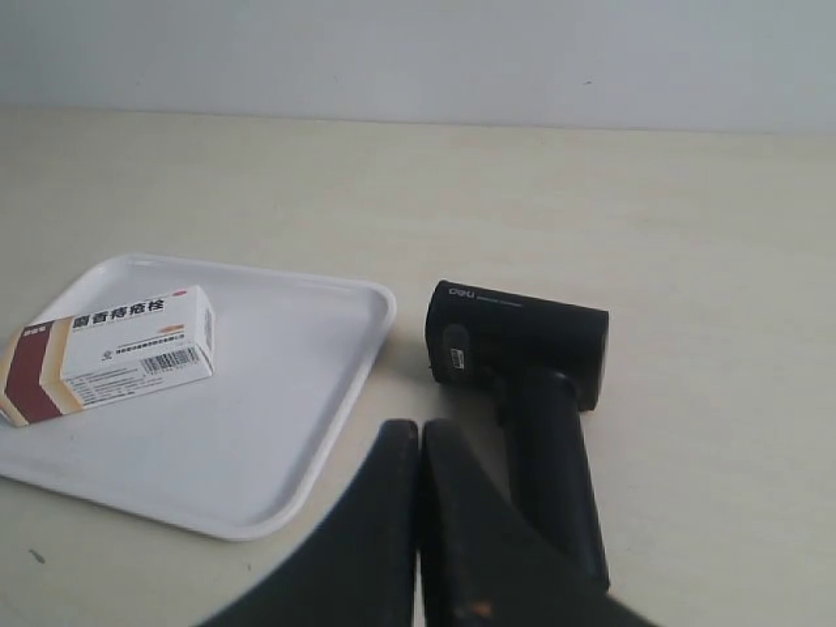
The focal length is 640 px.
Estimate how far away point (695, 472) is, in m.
0.328
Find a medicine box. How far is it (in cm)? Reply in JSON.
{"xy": [112, 350], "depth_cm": 40.3}
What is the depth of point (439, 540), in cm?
8.2
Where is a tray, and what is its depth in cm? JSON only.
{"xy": [301, 431], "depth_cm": 37.8}
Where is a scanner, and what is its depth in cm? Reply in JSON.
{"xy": [524, 348], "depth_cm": 33.2}
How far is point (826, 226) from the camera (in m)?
0.457
